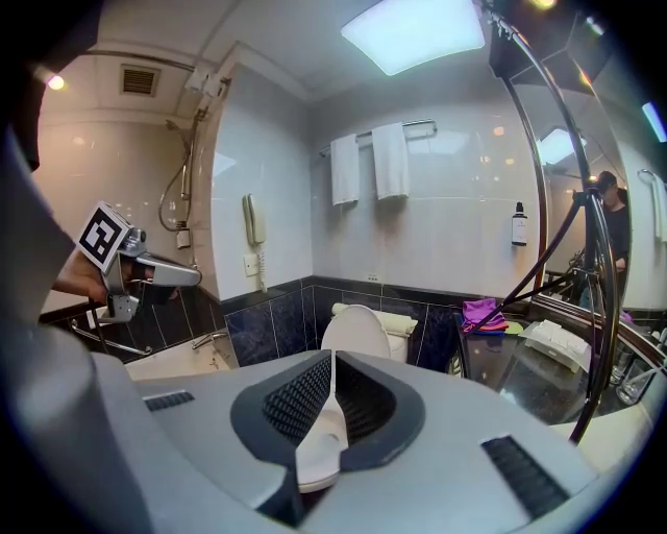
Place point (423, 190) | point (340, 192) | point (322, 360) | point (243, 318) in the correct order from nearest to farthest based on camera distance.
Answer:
point (322, 360), point (423, 190), point (243, 318), point (340, 192)

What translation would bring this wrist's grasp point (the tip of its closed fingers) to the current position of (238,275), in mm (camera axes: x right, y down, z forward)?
(-404, -37, 505)

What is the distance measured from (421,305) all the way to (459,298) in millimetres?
172

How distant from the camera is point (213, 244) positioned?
51.2 centimetres

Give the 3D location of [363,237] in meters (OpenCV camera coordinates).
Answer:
(0.146, -0.178, 0.785)

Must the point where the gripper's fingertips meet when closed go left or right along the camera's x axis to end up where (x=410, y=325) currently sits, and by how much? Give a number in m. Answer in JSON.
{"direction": "right", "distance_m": 0.348}

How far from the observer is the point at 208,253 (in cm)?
54.6

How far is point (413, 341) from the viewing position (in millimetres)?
723

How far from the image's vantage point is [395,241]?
2.294 feet

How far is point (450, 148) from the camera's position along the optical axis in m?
0.478

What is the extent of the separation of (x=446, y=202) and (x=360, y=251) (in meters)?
0.464

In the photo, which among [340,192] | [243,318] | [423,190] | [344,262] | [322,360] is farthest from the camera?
[344,262]

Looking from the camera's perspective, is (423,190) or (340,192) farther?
(340,192)

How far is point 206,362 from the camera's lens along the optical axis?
831 millimetres

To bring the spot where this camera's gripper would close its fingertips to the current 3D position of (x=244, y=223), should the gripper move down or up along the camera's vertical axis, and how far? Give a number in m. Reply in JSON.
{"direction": "up", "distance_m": 0.262}

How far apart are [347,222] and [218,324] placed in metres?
0.848

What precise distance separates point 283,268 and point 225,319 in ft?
1.252

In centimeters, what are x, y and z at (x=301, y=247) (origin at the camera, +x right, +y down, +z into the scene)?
(-19.5, -14.5, 91.8)

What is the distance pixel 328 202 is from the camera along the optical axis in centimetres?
85.8

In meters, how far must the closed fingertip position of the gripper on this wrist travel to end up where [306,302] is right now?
0.924

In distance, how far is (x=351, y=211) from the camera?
0.793m

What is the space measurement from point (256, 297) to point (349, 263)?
50.6 centimetres

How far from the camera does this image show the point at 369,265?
794 mm

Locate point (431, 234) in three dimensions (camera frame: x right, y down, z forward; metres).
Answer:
(0.419, -0.164, 0.605)

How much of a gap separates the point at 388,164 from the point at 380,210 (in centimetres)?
21.1

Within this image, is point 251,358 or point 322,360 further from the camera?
point 251,358

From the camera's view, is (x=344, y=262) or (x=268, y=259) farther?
(x=344, y=262)
